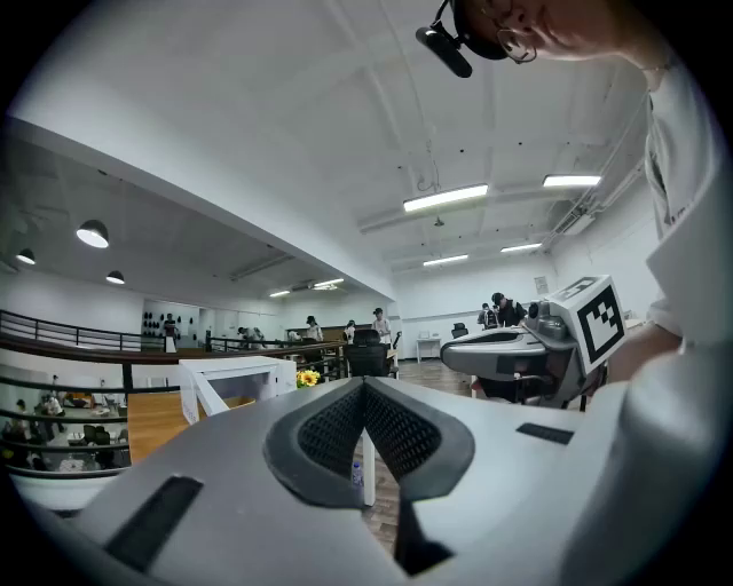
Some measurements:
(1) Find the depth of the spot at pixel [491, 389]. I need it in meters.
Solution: 0.150 meters
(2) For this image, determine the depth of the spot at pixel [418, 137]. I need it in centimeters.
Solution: 202.1 centimeters
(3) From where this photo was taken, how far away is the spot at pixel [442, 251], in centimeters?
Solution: 491.5 centimeters
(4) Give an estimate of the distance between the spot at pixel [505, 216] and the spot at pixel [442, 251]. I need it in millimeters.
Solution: 1997 millimeters
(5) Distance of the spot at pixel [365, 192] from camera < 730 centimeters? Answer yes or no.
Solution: yes
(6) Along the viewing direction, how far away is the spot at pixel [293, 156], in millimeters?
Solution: 1989 millimeters
